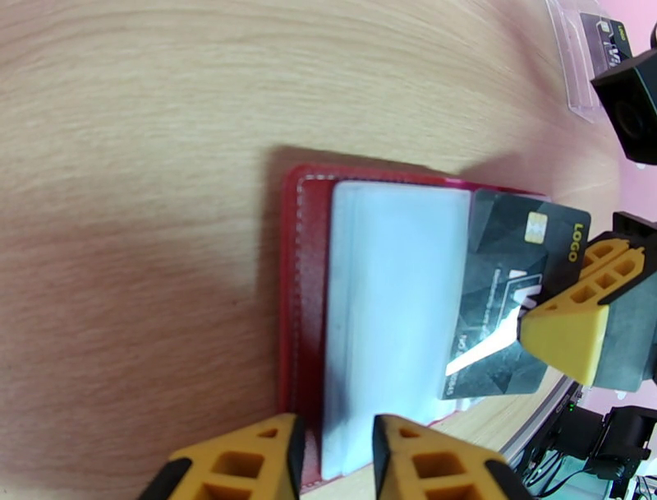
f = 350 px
Prompt: Which is closer to the camera if you compare point (133,150) and point (547,464)? Format: JSON
Response: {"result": "point (133,150)"}

Prompt: distance from camera to point (558,438) in centimeters? Format: JSON
Response: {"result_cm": 30.2}

Prompt: Tell me the distance from the viewpoint to point (469,360). I need it in centimeters. Format: JSON
Response: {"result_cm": 12.2}

